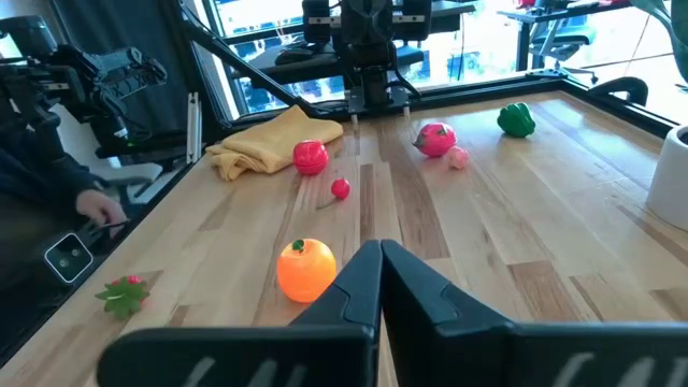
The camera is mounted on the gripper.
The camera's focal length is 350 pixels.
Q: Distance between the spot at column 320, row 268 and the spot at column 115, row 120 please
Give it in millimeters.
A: Somewhere around 677mm.
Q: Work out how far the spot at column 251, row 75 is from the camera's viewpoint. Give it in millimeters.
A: About 710mm from the camera.
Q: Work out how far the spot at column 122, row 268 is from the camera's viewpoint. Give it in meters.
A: 0.402m or so.
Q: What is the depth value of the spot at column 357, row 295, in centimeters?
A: About 6.9cm.
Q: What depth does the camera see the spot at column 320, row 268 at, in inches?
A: The spot at column 320, row 268 sits about 11.8in away.
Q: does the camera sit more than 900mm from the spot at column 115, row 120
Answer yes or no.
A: no
